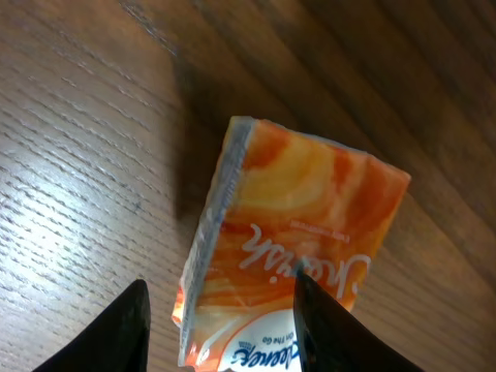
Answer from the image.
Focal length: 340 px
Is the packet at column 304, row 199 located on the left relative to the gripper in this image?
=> no
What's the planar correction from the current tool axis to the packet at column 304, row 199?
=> 1.0 inches right / 1.1 inches up
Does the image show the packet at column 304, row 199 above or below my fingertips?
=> above
